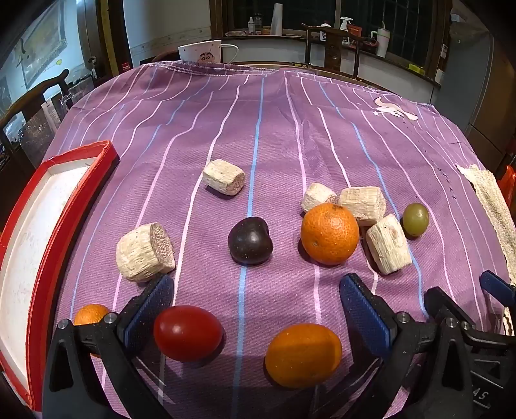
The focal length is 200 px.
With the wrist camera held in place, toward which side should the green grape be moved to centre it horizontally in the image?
Left

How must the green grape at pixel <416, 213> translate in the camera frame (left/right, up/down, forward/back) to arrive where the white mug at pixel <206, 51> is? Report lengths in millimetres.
234 mm left, then 354 mm up, then 188 mm forward

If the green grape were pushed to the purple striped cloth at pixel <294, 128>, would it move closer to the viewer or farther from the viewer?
Farther

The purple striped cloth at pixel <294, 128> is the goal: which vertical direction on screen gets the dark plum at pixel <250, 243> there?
Up

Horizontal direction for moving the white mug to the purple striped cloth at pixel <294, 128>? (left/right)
Right

